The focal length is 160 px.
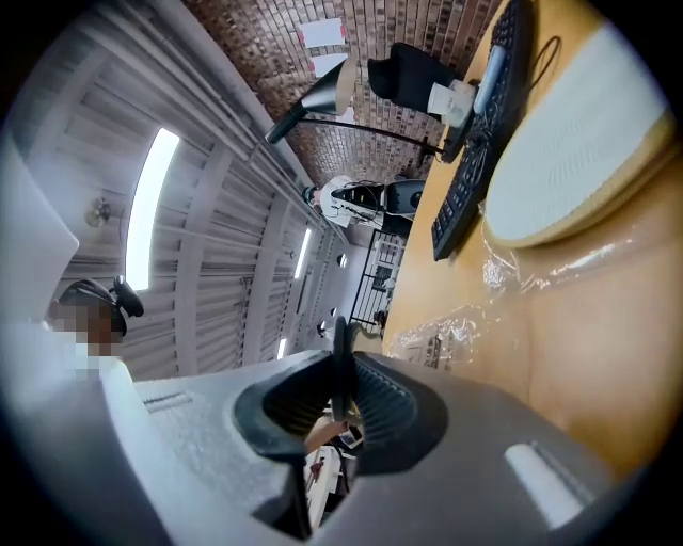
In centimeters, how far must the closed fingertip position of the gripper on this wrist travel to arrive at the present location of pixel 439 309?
22.0

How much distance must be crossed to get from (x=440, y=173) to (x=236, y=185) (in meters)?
2.71

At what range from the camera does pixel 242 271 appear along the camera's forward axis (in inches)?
107.06

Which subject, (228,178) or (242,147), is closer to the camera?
(242,147)

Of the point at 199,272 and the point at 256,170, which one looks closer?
the point at 199,272

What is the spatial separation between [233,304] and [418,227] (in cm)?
323.7

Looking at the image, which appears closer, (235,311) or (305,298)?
(235,311)

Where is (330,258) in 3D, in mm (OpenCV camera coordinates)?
(-441, -493, 5136)

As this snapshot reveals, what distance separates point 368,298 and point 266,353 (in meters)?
3.43

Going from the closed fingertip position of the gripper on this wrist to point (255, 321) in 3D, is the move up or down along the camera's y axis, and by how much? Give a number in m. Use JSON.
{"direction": "down", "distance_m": 0.929}

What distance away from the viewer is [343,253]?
5.08 meters

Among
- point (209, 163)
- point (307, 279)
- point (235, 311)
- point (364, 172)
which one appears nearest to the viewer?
point (209, 163)

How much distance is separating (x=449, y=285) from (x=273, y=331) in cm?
498.0

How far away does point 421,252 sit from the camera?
1.423ft

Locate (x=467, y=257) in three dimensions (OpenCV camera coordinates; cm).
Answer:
(17.6, -2.3, 19.6)

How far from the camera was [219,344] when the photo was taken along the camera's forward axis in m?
2.41

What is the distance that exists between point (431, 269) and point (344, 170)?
2.64 metres

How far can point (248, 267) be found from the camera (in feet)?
9.30

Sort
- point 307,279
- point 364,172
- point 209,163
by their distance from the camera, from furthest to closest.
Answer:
point 307,279 → point 364,172 → point 209,163

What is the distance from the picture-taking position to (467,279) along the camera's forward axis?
18.5 centimetres

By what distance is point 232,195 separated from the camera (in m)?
2.00

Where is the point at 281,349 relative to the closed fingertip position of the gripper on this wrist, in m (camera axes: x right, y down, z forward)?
(-1.561, 1.830, 3.566)

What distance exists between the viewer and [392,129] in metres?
1.31

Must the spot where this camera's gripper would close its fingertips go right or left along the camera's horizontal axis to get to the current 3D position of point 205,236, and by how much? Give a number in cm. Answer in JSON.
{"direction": "left", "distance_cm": 153.8}

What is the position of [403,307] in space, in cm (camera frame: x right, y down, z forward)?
(18.0, 10.2, 46.4)

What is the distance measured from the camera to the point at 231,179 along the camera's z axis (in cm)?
186.5

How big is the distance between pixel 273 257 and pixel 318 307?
273.5 cm
